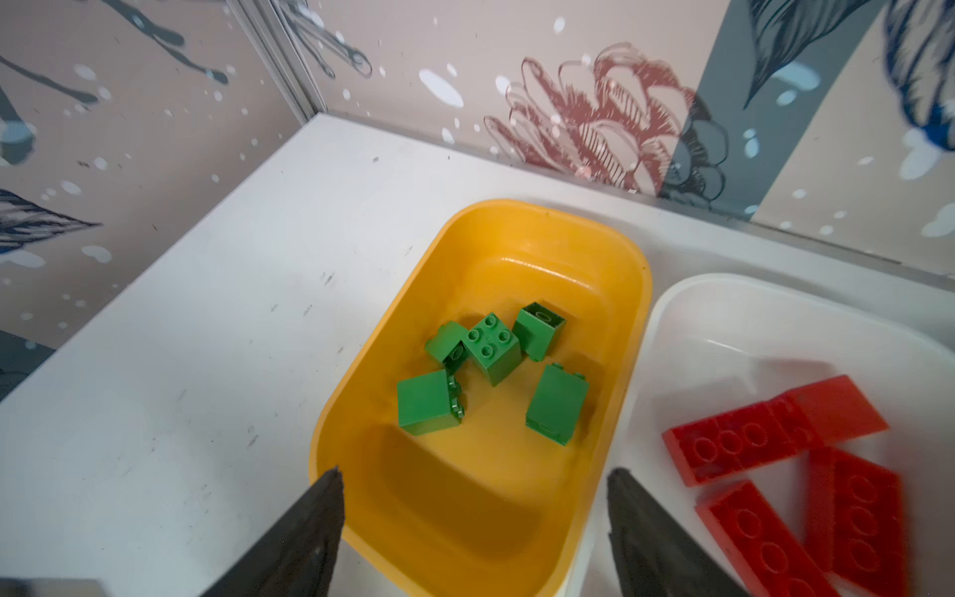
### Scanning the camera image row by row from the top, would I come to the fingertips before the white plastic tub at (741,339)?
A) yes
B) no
B

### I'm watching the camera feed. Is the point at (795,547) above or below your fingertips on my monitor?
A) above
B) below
B

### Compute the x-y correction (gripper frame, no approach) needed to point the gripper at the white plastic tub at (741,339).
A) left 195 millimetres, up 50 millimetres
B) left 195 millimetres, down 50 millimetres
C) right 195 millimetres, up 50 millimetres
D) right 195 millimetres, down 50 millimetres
D

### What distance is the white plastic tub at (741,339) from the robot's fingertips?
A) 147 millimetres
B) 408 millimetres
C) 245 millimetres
C

